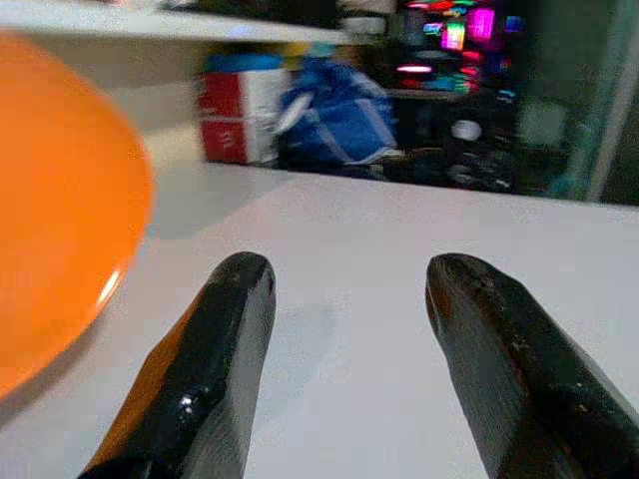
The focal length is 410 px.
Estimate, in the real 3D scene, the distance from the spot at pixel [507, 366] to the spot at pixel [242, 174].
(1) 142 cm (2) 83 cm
2
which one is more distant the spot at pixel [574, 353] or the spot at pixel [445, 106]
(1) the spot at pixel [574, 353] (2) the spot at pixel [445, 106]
2
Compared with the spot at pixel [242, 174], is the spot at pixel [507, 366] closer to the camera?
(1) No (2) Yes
2
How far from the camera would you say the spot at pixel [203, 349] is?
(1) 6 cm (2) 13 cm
1
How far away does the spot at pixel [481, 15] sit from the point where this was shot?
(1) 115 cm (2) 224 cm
1
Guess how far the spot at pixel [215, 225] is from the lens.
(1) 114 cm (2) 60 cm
2
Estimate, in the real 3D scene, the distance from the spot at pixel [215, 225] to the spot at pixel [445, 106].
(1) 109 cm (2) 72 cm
2
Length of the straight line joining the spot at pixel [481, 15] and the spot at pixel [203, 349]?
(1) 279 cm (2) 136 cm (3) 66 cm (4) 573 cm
2
